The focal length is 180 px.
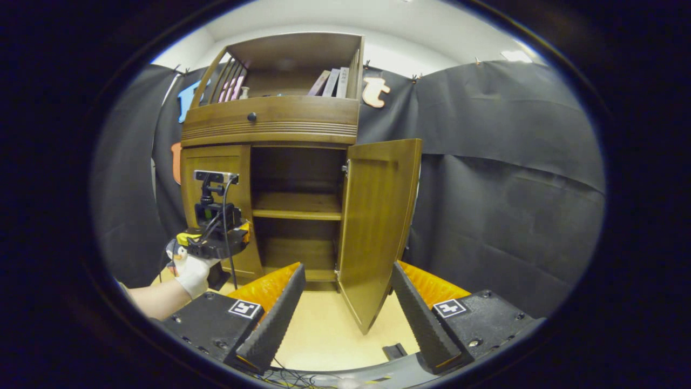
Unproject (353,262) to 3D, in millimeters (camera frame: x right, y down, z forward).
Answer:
(18, 191, 424)

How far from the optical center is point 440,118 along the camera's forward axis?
818mm

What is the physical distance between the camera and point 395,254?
0.780 ft

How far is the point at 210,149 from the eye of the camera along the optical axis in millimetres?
365

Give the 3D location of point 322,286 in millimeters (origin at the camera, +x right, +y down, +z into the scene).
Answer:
(-98, 405, 617)

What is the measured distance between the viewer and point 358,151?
0.387 m

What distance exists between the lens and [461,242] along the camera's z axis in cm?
70.4

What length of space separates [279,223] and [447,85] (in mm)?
1365

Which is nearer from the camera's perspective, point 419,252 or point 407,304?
point 407,304

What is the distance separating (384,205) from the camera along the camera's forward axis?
278 millimetres

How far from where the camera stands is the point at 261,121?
1.232 feet

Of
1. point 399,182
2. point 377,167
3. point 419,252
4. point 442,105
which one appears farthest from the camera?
point 419,252

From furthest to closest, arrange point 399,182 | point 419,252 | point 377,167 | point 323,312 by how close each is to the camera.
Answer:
1. point 419,252
2. point 323,312
3. point 377,167
4. point 399,182

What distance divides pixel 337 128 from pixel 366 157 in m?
0.150

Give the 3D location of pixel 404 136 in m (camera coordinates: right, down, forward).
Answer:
(0.397, -0.481, 1.061)

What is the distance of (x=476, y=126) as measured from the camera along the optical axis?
1.938 feet

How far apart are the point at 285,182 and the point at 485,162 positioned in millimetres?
962

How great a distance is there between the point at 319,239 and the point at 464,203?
2.569ft

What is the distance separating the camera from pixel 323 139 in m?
0.420

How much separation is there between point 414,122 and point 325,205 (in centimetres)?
95.3

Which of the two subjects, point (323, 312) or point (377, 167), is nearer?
point (377, 167)

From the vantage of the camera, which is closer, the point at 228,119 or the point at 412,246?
the point at 228,119

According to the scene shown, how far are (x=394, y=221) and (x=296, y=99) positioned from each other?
421 mm
